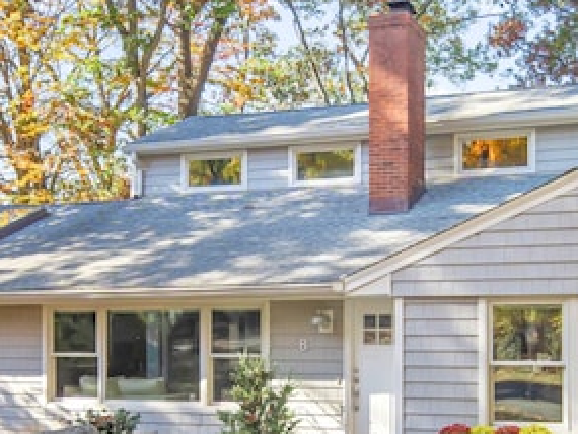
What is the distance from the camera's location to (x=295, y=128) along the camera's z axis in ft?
51.1

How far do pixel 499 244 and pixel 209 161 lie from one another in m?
7.78

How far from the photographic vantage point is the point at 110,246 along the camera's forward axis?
46.1 ft

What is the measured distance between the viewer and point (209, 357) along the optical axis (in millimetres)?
12261

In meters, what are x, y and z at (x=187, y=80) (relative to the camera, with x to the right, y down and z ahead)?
(-2.51, -3.39, 23.38)

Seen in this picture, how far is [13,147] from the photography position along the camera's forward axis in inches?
926

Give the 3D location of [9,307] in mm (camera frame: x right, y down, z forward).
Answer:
(-4100, 1339, 13551)

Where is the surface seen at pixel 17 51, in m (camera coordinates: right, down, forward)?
(-6.77, -4.08, 23.67)

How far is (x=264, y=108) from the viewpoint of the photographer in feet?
86.9

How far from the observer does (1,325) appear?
1354cm

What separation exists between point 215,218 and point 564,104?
5.73m

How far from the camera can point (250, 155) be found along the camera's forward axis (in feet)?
51.5

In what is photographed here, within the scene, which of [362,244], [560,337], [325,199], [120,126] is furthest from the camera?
[120,126]

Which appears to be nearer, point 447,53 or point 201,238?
point 201,238

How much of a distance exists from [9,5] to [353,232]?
42.7 ft

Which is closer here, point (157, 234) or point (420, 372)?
point (420, 372)

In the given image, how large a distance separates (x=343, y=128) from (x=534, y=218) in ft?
20.0

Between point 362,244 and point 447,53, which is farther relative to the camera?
point 447,53

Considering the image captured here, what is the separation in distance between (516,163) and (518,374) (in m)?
5.57

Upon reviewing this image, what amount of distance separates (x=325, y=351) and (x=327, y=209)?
299 centimetres

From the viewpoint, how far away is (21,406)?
13.2 meters

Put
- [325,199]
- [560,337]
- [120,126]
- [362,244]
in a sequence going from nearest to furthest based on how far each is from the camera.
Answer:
[560,337]
[362,244]
[325,199]
[120,126]

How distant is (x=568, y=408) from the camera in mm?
8994
